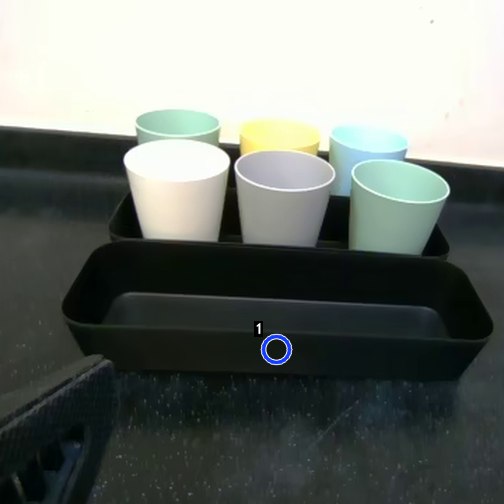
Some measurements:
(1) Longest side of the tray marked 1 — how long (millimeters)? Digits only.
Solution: 264
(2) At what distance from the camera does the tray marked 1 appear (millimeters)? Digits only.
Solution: 272
